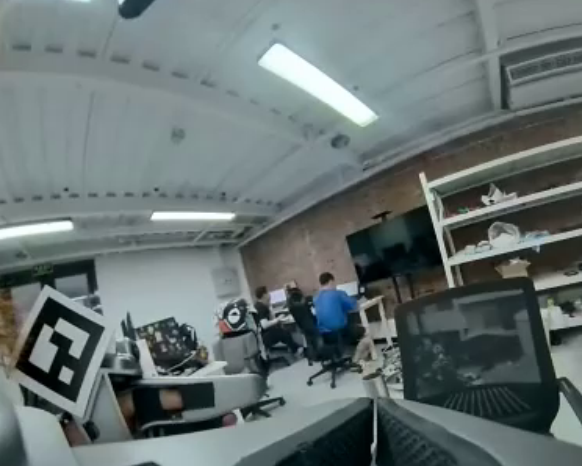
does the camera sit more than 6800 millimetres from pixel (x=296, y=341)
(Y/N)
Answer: N.
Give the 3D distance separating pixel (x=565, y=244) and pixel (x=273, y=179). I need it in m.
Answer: Straight line: 4.354 metres.
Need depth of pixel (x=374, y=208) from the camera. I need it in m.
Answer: I'd estimate 3.622 metres.
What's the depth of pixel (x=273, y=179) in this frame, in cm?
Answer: Its depth is about 422.5 centimetres.
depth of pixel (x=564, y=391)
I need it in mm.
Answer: 253 millimetres, roughly.
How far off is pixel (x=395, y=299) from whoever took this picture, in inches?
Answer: Pixel (x=395, y=299) sits about 125.7 inches away.
